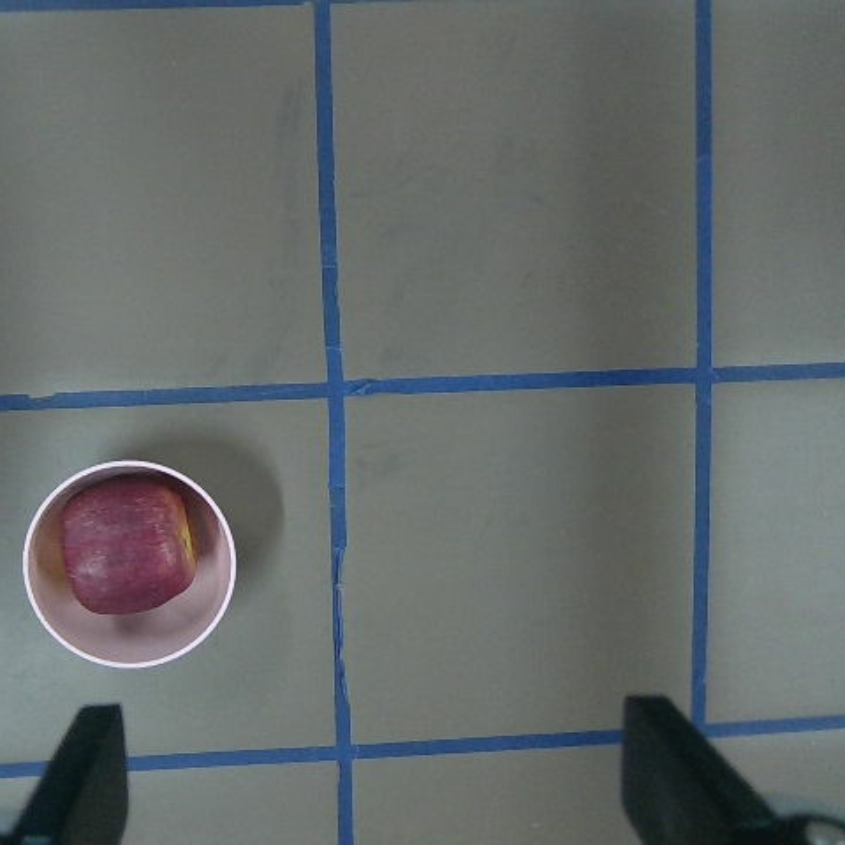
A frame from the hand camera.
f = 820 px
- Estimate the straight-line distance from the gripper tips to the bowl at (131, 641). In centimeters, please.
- 35.0 centimetres.
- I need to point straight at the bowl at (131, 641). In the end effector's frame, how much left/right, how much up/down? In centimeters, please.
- 11.9 centimetres to the left, 10.3 centimetres down.
